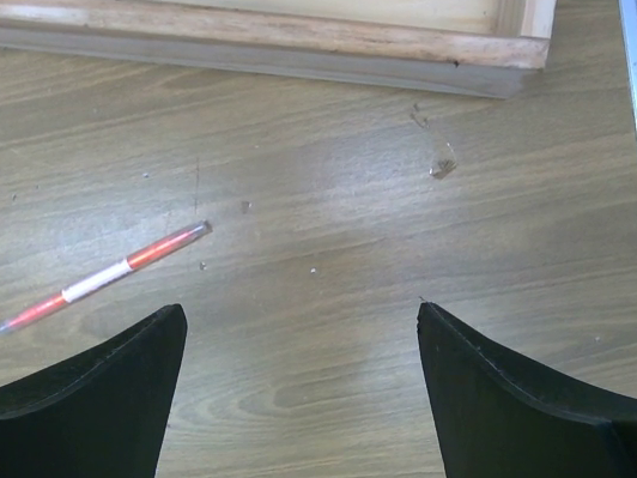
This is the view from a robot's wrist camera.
The marker at column 188, row 235: how far in front of the fingers, along the direction the hand points? A rough figure will do.
The marker at column 188, row 235: 5 inches.
Before grasping the marker at column 188, row 235, does the gripper need to go left? Reply YES or NO.
YES
